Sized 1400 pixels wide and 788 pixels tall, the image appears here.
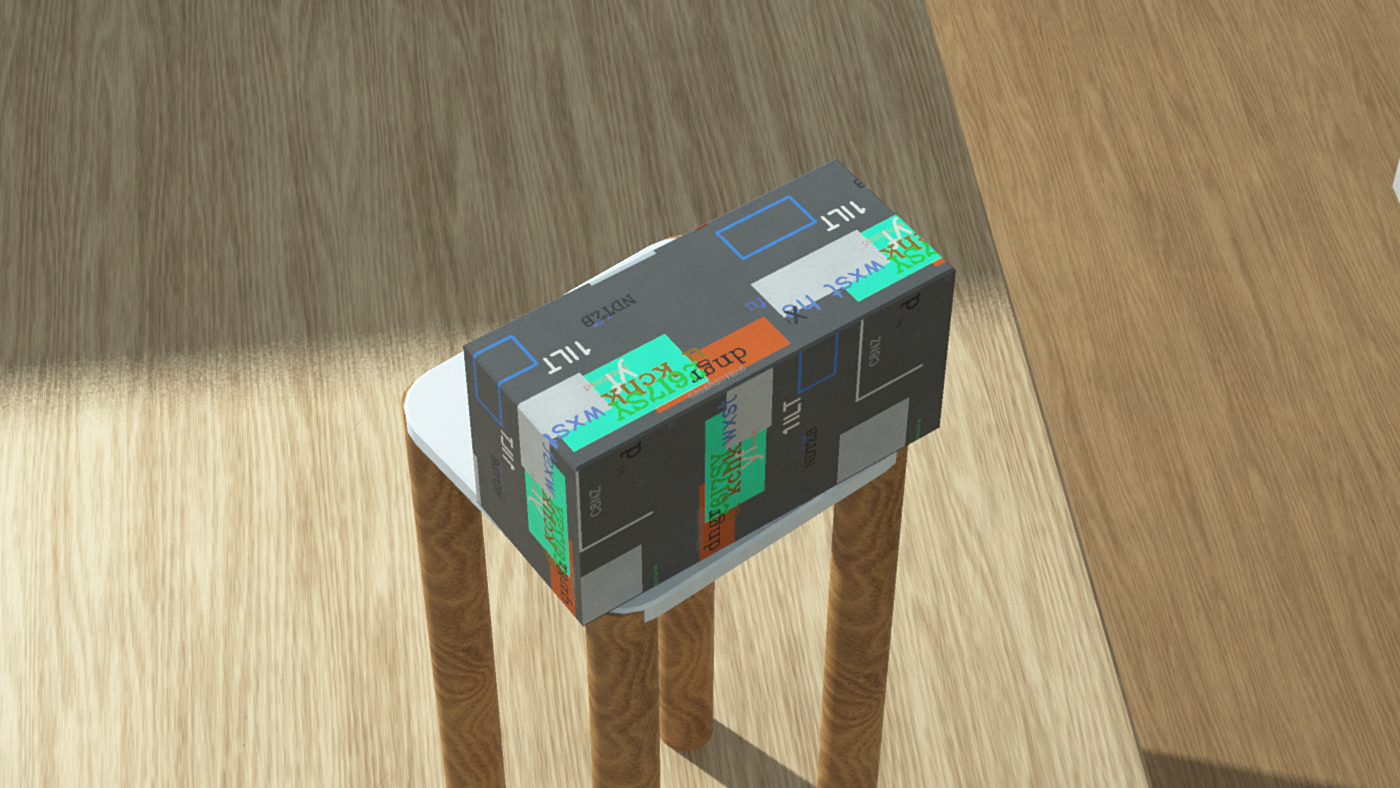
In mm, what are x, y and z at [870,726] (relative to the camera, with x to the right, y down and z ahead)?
(56, 110, 913)

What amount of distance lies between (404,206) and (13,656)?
28.2 centimetres

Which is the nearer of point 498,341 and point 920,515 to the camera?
point 498,341

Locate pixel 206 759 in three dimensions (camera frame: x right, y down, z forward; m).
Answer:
(-0.185, 0.137, 1.040)

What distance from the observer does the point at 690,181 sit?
1248mm

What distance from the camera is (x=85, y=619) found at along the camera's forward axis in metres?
1.083

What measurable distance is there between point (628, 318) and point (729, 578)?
0.363 meters

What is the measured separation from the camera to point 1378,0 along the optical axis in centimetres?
266.9

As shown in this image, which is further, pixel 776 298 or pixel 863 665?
pixel 863 665

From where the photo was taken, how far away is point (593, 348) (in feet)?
2.432

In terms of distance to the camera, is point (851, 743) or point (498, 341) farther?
point (851, 743)

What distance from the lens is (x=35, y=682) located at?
41.85 inches

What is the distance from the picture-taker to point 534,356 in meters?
0.739

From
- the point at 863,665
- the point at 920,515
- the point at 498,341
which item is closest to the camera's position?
the point at 498,341

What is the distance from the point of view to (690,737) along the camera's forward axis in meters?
1.036

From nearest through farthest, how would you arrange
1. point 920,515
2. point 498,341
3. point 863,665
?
point 498,341 → point 863,665 → point 920,515

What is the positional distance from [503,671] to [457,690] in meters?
0.155

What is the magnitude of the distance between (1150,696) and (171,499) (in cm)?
116.2

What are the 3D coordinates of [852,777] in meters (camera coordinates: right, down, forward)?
(0.051, 0.129, 0.932)

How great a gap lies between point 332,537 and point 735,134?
0.288m

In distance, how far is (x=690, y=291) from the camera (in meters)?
0.755

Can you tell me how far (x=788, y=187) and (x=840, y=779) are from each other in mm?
243

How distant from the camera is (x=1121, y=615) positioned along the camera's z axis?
7.138 feet
